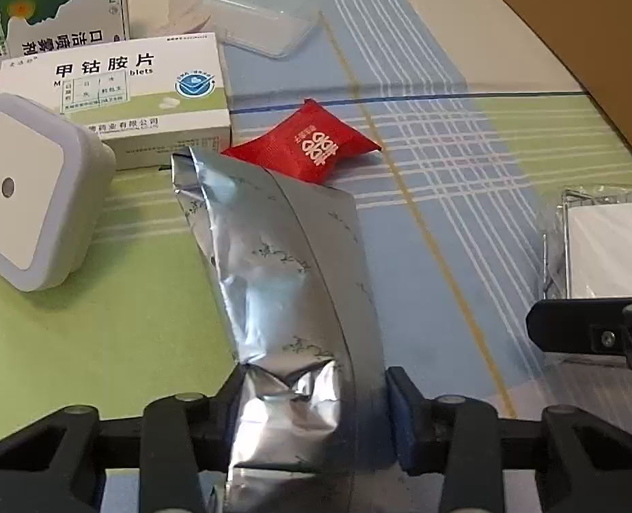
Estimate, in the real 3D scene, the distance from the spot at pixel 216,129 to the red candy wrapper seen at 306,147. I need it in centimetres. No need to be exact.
4 cm.
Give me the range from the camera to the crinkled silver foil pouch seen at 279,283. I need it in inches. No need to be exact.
5 in.
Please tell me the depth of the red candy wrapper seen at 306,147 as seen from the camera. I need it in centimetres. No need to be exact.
22 cm.
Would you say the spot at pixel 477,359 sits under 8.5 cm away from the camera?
No.
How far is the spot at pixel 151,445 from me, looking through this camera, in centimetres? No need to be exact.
8 cm.
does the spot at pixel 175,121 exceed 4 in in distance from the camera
Yes.
